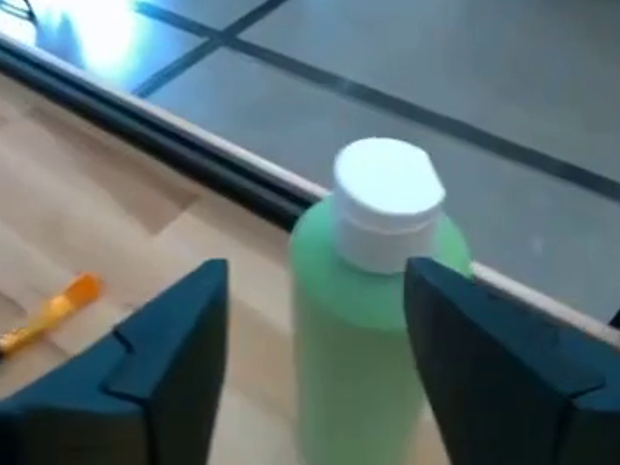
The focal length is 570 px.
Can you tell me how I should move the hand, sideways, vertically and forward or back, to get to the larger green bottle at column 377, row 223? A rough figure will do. 0.01 m to the right, 0.00 m up, 0.03 m forward
